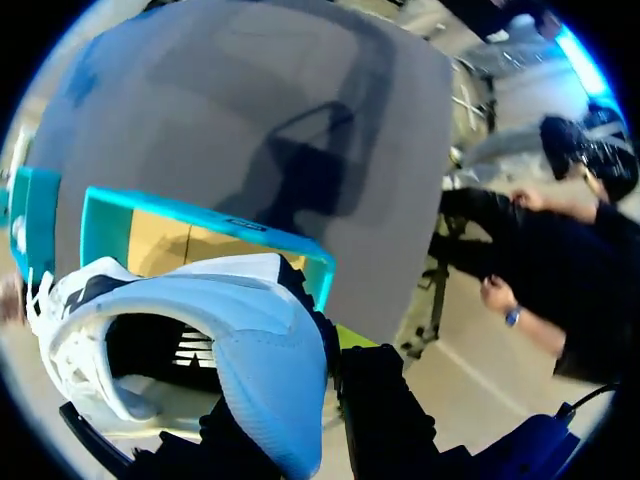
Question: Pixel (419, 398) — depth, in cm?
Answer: 102.1 cm.

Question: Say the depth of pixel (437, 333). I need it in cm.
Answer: 125.9 cm.

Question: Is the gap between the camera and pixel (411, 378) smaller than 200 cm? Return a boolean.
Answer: True

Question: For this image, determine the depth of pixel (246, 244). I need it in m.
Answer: 0.338 m.

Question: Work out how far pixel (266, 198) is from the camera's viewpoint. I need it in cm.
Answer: 33.6 cm.

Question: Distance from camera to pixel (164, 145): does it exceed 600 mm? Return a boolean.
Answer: False

